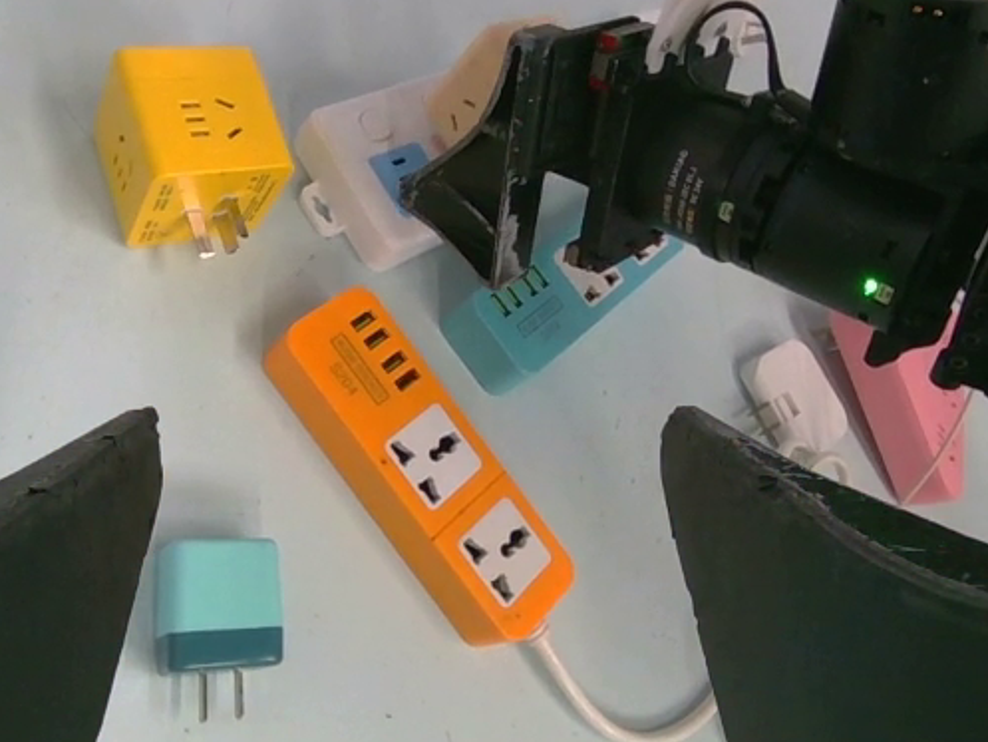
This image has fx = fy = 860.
Operator: Keeping the gripper fixed, which way in the image must the small teal plug adapter at (215, 573) be moved to line up with it: left or right? Return JSON.
Robot: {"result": "right"}
Operator: Is the orange power strip at (420, 468) too far for the gripper's fingertips, given they can travel 28 cm at most? Return JSON.
Robot: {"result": false}
Operator: Would the gripper's fingertips pass the small teal plug adapter at (215, 573) on a forward move of 2 cm? Return JSON.
Robot: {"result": false}
